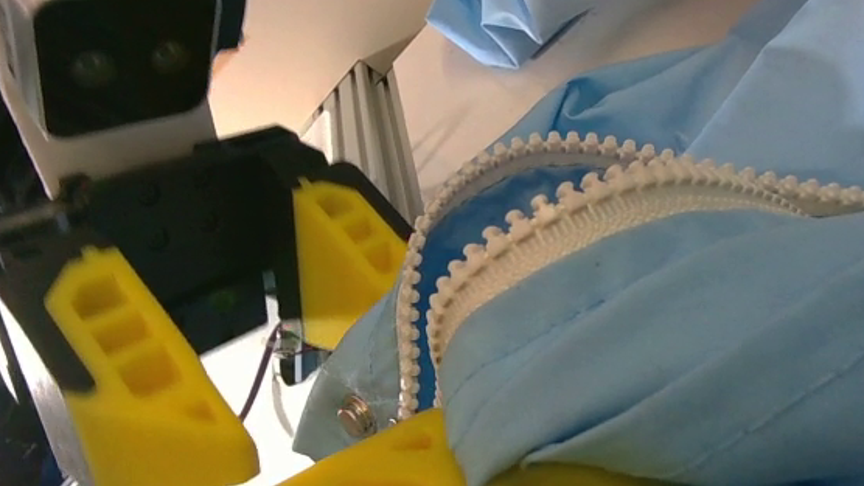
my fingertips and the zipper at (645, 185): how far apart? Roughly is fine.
2 inches.
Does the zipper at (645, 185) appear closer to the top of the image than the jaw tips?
Yes.
